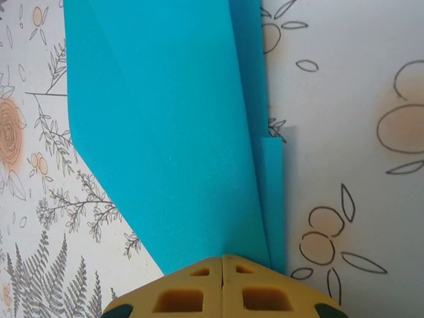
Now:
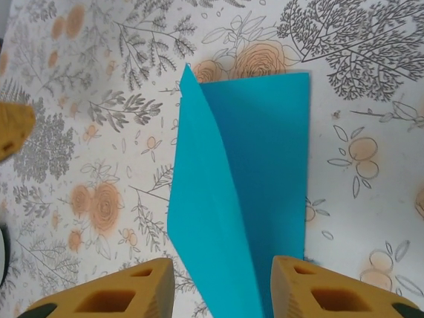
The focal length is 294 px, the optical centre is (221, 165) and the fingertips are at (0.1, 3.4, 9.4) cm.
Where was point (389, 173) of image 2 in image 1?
out of view
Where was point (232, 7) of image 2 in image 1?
out of view
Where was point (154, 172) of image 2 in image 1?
[49, 60]
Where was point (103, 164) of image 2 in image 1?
out of view
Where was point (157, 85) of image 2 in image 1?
out of view
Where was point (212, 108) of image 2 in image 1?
out of view
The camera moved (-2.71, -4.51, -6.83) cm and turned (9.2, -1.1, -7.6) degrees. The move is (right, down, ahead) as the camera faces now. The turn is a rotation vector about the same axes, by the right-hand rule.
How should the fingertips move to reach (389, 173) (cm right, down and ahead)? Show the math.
Same point in image 1: out of view, so can't triangulate
Depth ~ 13.3 cm
Right of the camera = (x - centre x) * depth / focal length = (389 - 221) * 13.3 / 294 = 7.6 cm
Down from the camera = (y - centre y) * depth / focal length = (173 - 165) * 13.3 / 294 = 0.4 cm
Offset = (right, down, depth) - fingertips = (7.6, 0.4, 13.3) - (0.1, 3.4, 9.4) = (7.5, -3.0, 3.9) cm
Between the fingers? no
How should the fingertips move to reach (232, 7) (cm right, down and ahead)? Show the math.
Same point in image 1: out of view, so can't triangulate
Depth ~ 19.7 cm
Right of the camera = (x - centre x) * depth / focal length = (232 - 221) * 19.7 / 294 = 0.7 cm
Down from the camera = (y - centre y) * depth / focal length = (7 - 165) * 19.7 / 294 = -10.6 cm
Offset = (right, down, depth) - fingertips = (0.7, -10.6, 19.7) - (0.1, 3.4, 9.4) = (0.6, -14.0, 10.3) cm
Between the fingers? no
